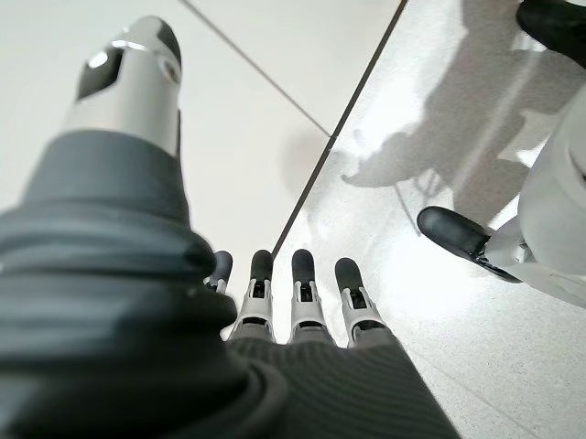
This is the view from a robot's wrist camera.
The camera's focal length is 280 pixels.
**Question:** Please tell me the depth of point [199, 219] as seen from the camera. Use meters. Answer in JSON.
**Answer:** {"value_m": 0.372}

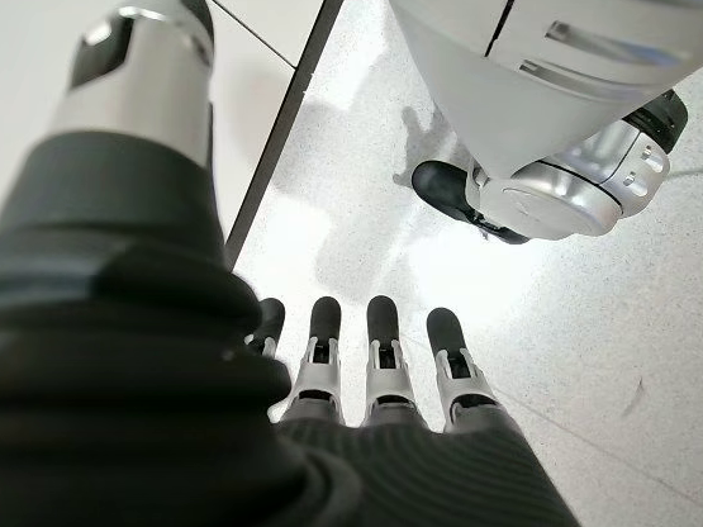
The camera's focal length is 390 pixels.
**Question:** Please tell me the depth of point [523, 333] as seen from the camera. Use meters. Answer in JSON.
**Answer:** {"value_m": 0.628}

